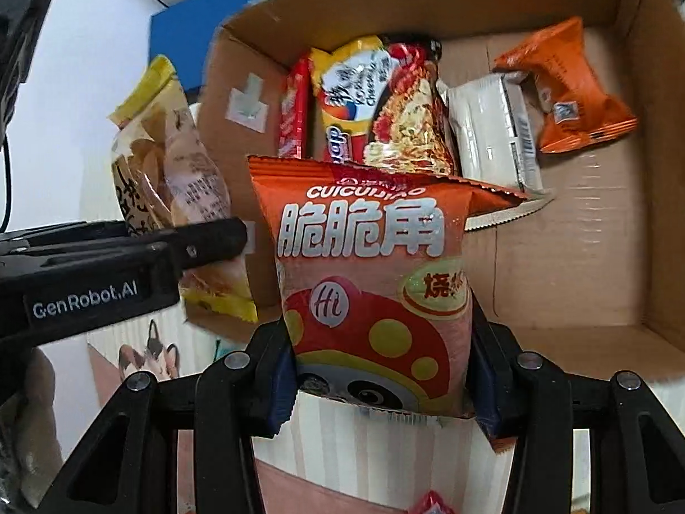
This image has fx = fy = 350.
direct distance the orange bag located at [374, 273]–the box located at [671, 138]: 20.0 cm
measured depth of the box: 15.3 cm
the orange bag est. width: 4.9 cm
